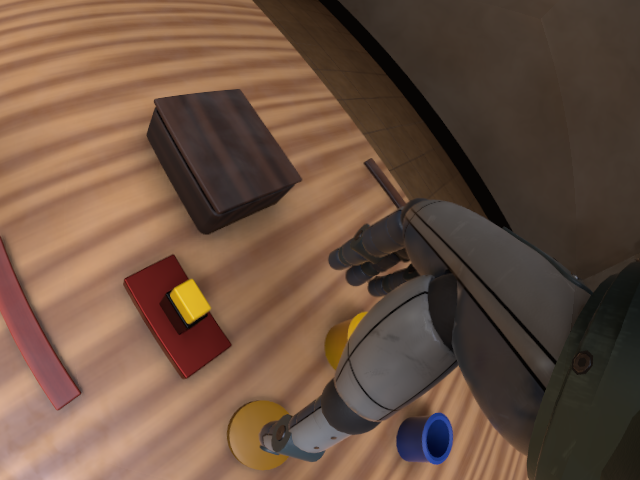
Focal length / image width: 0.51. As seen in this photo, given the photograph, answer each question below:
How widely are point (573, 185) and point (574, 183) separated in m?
0.027

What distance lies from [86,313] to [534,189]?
13.298ft

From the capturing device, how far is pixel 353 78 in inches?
100.87

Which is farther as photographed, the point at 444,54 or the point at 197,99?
the point at 444,54

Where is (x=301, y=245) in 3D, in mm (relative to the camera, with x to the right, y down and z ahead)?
(-25, 7, 436)

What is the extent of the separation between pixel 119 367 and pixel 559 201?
409.8 cm

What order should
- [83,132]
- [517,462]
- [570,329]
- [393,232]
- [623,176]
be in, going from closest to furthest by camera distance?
1. [570,329]
2. [393,232]
3. [83,132]
4. [517,462]
5. [623,176]

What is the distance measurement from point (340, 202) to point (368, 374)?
0.452 metres

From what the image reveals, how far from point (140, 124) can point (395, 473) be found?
575 mm

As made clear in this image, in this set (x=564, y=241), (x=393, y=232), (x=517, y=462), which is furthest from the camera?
(x=564, y=241)

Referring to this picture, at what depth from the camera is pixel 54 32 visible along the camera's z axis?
0.310 metres

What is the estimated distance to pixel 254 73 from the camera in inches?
21.28

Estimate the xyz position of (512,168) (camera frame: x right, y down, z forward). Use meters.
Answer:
(2.233, -0.829, 3.274)

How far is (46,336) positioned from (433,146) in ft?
10.563

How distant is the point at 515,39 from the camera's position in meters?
2.640

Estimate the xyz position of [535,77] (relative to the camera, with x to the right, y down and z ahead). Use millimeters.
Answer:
(2336, -1762, 2693)

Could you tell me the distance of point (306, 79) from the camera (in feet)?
2.088

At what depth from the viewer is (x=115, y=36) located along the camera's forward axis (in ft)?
1.247

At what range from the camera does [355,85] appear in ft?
8.251

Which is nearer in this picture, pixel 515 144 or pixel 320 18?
pixel 320 18

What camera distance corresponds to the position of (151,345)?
27.1 centimetres

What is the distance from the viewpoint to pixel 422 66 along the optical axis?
343.1 cm
